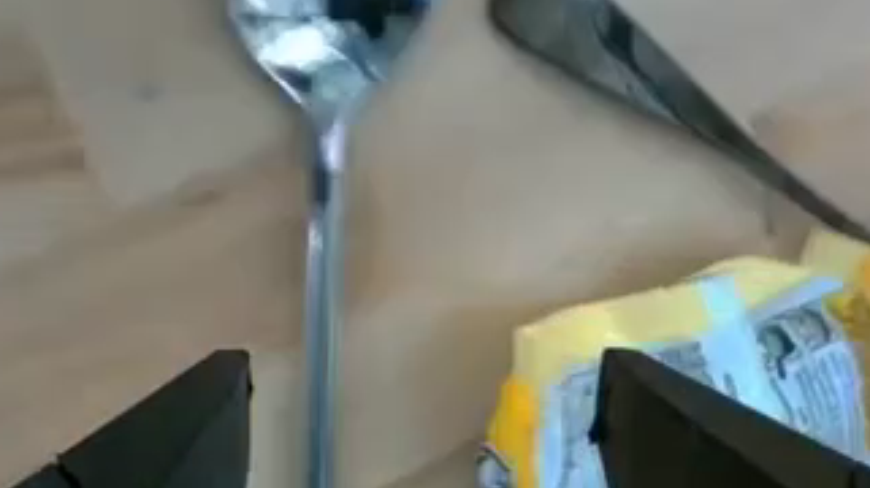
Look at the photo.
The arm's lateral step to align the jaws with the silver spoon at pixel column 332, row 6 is 1.4 cm left.
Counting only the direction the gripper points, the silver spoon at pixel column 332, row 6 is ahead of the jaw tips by 6.5 cm.
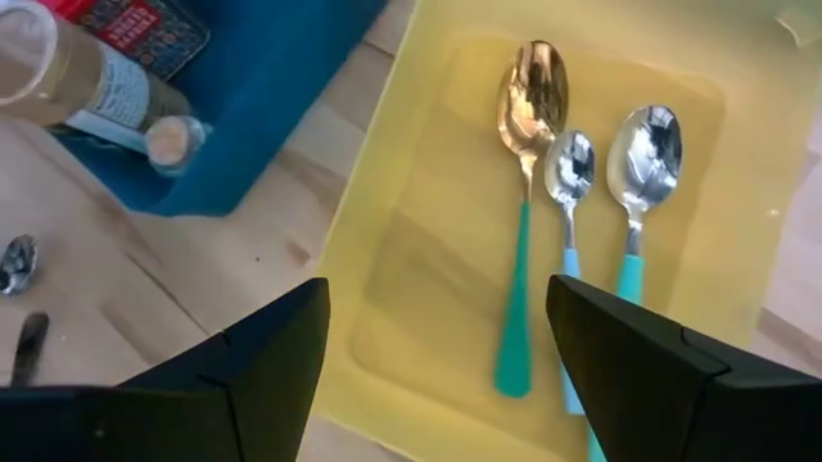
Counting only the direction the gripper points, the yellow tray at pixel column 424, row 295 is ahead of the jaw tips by 13.2 cm.
